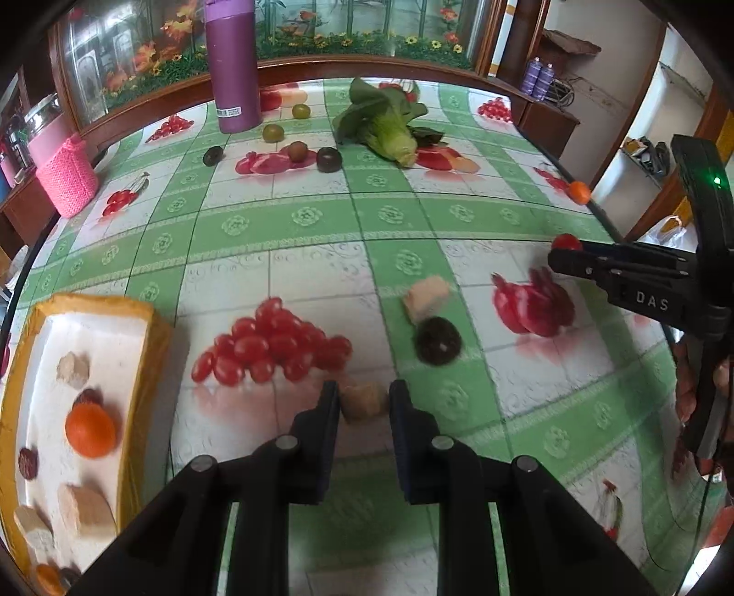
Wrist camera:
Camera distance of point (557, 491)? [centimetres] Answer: 4.7 cm
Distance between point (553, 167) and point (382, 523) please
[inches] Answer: 19.8 in
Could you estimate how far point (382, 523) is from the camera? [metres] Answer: 0.113 m
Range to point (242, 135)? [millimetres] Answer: 287 mm
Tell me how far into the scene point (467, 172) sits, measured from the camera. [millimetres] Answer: 272 mm
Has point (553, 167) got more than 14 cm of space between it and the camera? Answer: Yes
